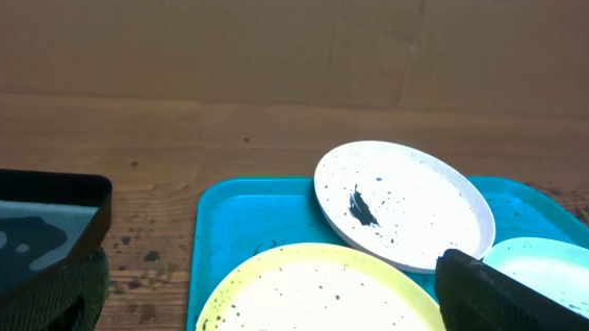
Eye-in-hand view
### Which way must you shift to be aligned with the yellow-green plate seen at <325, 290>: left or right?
right

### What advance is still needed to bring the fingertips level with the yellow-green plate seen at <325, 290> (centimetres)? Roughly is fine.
13

